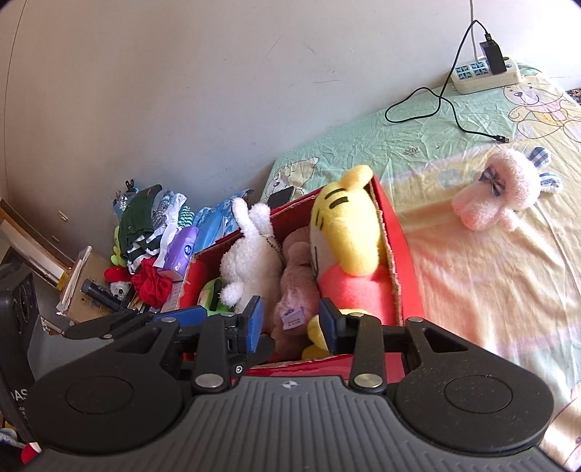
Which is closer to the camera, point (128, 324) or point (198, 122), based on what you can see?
point (128, 324)

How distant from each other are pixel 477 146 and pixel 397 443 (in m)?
0.458

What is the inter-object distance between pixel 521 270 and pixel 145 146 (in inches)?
40.29

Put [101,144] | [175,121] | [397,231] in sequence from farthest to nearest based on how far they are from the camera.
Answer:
1. [101,144]
2. [175,121]
3. [397,231]

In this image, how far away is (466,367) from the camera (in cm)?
5.4

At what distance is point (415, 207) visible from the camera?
0.361 metres

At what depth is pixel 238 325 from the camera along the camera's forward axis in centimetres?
10.1

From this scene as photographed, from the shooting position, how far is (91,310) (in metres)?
0.970

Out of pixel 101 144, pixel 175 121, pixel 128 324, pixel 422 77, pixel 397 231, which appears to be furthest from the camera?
pixel 101 144

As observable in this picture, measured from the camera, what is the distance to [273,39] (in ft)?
1.658

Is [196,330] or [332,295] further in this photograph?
[332,295]

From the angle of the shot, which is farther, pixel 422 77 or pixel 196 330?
pixel 422 77

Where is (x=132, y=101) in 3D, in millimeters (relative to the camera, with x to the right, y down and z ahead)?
(-500, -422, 671)

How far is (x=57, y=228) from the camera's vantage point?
1.476 m

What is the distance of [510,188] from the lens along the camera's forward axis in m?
0.225

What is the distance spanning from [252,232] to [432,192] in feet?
0.879

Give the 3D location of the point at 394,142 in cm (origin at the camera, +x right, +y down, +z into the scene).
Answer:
(20.5, -18.4, 48.7)

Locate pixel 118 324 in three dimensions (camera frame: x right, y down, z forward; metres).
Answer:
(-0.137, 0.070, 0.176)

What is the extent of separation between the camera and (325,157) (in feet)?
1.997

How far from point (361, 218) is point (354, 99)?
0.516 m

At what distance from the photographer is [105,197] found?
42.20 inches

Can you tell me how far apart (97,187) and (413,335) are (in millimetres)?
1367

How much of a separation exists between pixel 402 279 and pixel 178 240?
0.649m
